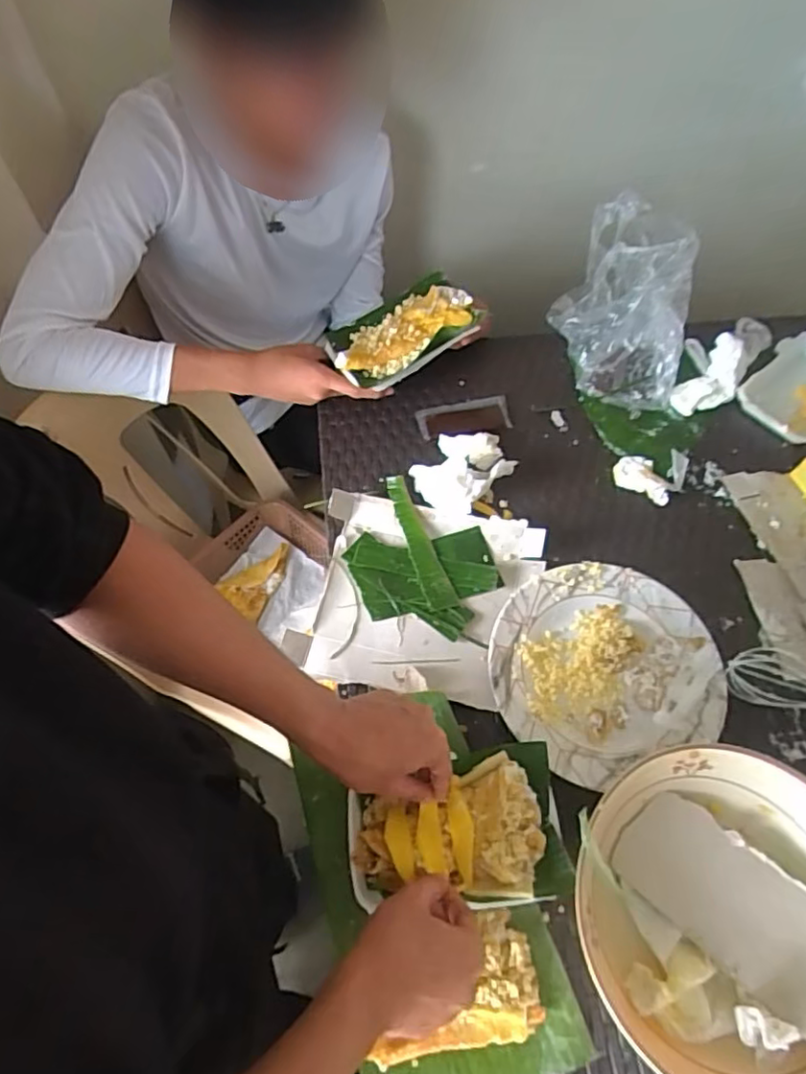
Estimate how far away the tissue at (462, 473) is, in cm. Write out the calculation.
Endpoints: (425, 503), (495, 434)
Real size ≈ 11.5 cm
Size in the image = √((495 - 425)² + (503 - 434)²) = 98 px
Focal length ≈ 620 px
Depth = focal length × real size / size in the image = 620 × 11.5 / 98 = 72.8 cm
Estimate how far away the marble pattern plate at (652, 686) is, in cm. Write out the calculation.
Endpoints: (489, 677), (725, 677)
Real size ≈ 23.6 cm
Size in the image = 725 - 489 = 236 px
Depth = focal length × real size / size in the image = 620 × 23.6 / 236 = 62.0 cm
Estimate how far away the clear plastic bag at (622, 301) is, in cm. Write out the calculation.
Endpoints: (646, 201), (590, 397)
Real size ≈ 26.2 cm
Size in the image = √((646 - 590)² + (397 - 201)²) = 204 px
Depth = focal length × real size / size in the image = 620 × 26.2 / 204 = 79.6 cm
